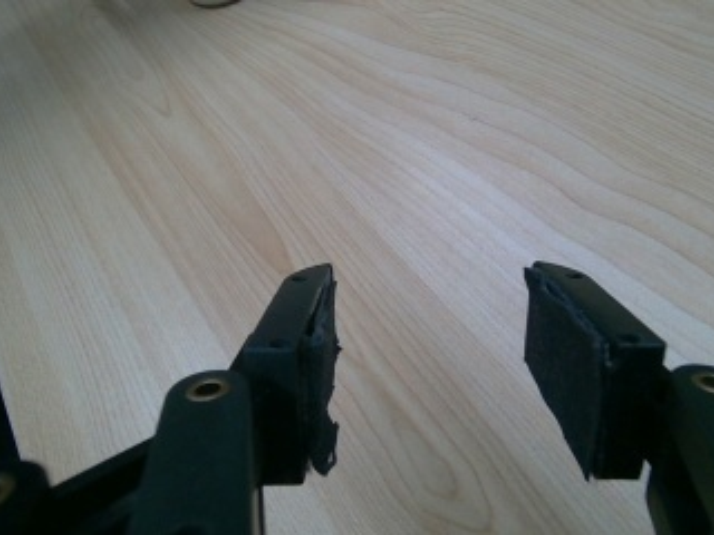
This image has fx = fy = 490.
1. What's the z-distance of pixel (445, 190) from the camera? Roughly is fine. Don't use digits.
eight inches
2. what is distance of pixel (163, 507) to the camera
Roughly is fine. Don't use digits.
two inches
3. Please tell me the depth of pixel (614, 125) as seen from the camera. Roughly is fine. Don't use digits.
eight inches
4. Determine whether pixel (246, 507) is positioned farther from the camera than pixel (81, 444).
no
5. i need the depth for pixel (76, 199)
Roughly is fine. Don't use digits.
ten inches
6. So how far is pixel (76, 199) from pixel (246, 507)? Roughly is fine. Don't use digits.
ten inches
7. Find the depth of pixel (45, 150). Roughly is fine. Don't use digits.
eleven inches
